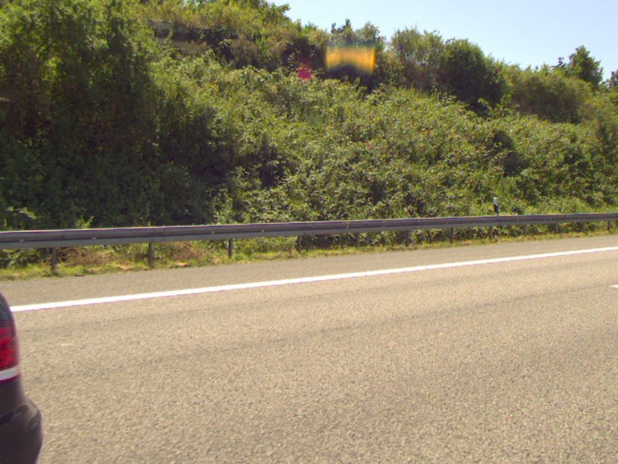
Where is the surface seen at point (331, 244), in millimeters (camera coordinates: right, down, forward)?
(619, 329, 19656)

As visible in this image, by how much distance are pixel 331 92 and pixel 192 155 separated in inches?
422

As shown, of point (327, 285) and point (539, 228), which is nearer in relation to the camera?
point (327, 285)

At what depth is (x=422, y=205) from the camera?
75.9 ft

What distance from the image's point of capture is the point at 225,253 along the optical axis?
15421 mm

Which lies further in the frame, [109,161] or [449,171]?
[449,171]

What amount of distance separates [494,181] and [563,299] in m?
18.7

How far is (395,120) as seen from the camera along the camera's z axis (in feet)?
89.6

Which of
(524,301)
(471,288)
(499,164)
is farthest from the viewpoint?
(499,164)

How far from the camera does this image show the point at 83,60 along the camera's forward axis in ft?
60.7

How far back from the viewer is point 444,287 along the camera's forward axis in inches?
415

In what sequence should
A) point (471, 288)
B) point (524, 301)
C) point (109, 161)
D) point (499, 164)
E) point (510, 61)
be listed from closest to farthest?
point (524, 301)
point (471, 288)
point (109, 161)
point (499, 164)
point (510, 61)

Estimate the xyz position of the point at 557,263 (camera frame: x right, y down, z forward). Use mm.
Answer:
(5063, 609, 14142)

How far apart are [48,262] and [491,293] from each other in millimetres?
8408

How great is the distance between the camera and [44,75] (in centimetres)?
1874

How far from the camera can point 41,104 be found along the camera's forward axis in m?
18.1

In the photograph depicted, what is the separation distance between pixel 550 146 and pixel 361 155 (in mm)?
12946

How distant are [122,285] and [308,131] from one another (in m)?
14.8

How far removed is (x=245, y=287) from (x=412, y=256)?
6.02 meters

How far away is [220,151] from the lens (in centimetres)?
2022

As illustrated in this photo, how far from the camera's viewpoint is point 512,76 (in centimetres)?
3906

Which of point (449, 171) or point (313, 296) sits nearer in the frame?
point (313, 296)

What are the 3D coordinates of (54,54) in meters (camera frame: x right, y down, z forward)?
(-6.53, -4.36, 17.36)
